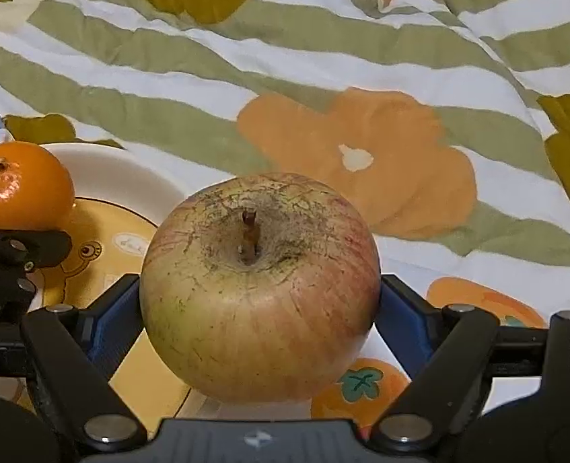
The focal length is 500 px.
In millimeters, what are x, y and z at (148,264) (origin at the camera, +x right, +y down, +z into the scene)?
(-35, 9, 126)

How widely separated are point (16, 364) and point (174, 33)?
692mm

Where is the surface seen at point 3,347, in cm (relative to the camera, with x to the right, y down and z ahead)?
(-5.1, 2.3, 8.0)

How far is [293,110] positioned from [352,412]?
1.446 ft

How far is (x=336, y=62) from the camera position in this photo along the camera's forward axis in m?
0.631

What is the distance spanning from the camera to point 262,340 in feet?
0.363

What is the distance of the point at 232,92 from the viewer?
60.6 cm

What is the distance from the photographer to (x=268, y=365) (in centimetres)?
11.2

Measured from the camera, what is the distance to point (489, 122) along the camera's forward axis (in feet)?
1.853

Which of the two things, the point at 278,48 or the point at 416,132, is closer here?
the point at 416,132

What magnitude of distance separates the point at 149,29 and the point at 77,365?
2.374ft

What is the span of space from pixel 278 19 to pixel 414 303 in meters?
0.636

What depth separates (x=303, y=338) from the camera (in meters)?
0.112

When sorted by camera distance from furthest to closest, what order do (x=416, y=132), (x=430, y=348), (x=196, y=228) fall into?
1. (x=416, y=132)
2. (x=196, y=228)
3. (x=430, y=348)

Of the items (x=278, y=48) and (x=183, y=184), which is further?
(x=278, y=48)

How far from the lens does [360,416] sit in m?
0.217

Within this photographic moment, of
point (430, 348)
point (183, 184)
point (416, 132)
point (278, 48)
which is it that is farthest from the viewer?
point (278, 48)

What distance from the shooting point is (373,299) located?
12.4 cm

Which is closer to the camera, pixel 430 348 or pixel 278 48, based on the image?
pixel 430 348

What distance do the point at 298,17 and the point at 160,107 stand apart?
238mm

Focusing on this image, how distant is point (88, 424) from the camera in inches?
2.35

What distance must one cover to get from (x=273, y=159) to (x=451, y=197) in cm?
19.8

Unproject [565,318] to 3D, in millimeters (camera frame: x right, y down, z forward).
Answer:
(56, 19, 88)
